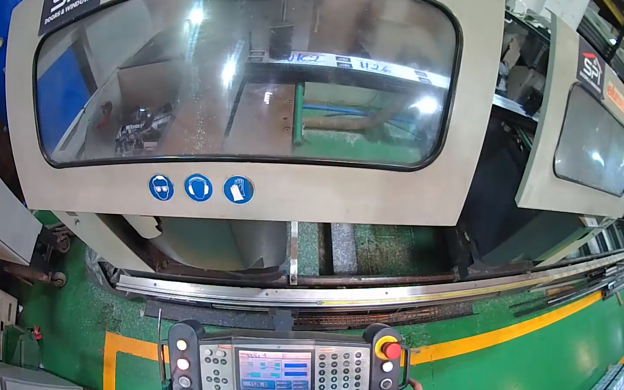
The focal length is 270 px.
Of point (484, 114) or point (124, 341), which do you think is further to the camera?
point (124, 341)

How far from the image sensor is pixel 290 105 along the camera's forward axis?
0.629 m

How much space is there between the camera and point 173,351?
461 millimetres

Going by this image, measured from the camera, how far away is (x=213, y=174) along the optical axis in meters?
0.378

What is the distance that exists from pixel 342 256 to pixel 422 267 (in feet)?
2.215

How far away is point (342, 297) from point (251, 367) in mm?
614

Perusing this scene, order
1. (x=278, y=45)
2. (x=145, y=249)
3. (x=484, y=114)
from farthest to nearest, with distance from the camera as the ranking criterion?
(x=145, y=249) > (x=278, y=45) > (x=484, y=114)

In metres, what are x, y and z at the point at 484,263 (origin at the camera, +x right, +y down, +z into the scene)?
(0.861, 0.327, 1.102)

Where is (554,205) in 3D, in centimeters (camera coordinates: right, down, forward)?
(67.4, 1.1, 51.8)

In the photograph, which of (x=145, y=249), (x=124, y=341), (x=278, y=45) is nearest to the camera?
(x=278, y=45)

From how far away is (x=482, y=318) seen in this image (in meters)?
1.471

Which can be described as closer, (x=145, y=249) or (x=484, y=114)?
(x=484, y=114)

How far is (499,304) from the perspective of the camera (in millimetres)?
1564

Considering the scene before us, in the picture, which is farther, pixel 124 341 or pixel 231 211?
pixel 124 341

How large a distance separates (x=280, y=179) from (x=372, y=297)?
846 millimetres

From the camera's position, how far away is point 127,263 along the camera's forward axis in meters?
0.866

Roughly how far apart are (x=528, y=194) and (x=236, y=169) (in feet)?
2.164

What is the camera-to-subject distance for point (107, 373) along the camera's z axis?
1071 millimetres

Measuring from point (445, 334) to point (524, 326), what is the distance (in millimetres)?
703

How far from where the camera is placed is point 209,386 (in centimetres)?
45.5

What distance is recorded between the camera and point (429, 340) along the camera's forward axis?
138.0 centimetres

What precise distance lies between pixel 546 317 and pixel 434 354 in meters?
1.213

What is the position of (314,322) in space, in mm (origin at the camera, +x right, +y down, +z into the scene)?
(9, 631, 1223)
